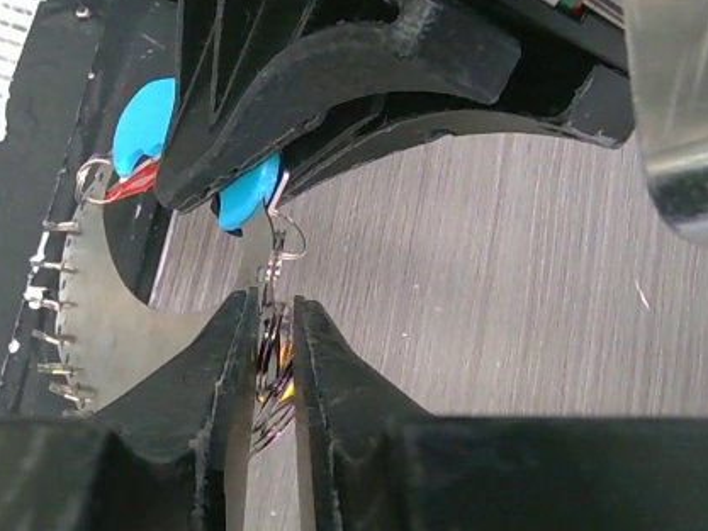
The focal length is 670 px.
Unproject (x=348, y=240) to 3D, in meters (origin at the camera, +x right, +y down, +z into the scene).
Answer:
(-0.004, -0.017, 0.450)

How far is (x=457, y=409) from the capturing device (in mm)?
474

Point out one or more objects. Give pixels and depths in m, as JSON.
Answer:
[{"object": "blue tag", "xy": [245, 194], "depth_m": 0.167}, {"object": "red tag", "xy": [133, 178], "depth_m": 0.238}]

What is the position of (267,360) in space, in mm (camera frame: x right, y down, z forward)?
(-17, 19, 131)

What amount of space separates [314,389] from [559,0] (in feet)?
0.219

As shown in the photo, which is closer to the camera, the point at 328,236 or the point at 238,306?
the point at 238,306

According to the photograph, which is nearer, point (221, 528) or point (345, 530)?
point (345, 530)

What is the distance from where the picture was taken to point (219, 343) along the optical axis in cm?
10.9

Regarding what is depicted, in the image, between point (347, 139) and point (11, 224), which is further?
point (11, 224)

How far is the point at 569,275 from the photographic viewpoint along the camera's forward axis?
52.2 centimetres

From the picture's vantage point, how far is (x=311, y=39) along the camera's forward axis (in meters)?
0.110

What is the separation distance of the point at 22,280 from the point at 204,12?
260 mm

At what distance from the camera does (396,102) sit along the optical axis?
0.463 ft

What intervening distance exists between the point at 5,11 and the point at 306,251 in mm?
236

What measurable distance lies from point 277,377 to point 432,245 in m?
0.351

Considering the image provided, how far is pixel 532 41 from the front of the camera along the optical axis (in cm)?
11.1

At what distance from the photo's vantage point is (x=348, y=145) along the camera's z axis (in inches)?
6.08

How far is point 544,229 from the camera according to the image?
1.693ft
